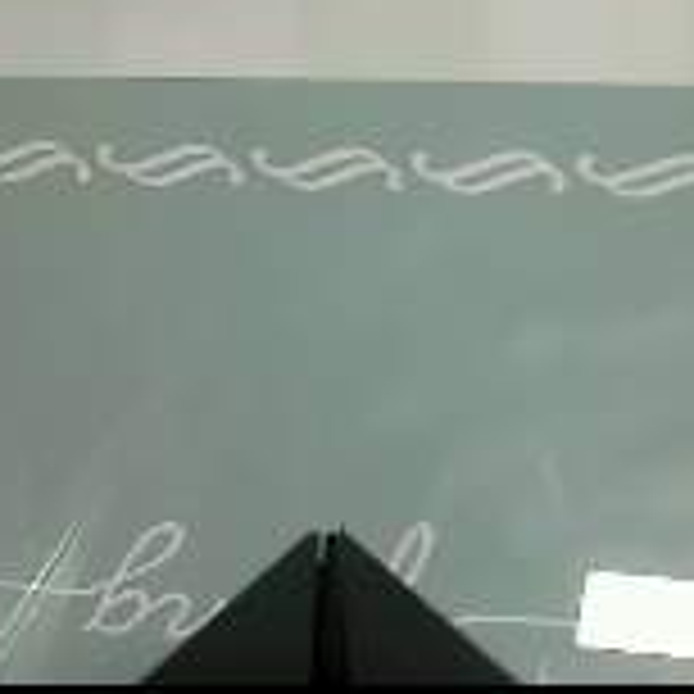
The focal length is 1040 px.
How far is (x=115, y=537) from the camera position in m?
0.298

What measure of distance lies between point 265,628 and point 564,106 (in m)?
0.151

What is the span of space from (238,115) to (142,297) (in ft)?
0.178

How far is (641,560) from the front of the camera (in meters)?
0.285

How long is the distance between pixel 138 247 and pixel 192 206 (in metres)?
0.018

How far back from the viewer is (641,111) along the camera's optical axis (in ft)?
0.802

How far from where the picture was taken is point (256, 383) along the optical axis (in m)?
0.277

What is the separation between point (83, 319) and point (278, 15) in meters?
0.094

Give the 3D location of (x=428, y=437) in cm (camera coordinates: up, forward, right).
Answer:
(-2.4, 27.8, 2.2)

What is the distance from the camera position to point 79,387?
0.929ft

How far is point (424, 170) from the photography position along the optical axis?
25.4cm

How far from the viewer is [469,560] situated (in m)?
0.291

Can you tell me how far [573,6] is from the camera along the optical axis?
23.7 centimetres

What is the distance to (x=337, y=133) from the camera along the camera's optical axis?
0.252 meters

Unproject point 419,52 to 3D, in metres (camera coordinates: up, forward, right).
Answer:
(0.069, 0.244, 0.017)

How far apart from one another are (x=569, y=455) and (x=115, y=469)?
125mm

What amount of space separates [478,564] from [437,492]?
0.026 meters

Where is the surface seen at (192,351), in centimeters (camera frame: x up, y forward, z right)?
(-0.1, 27.5, -4.1)
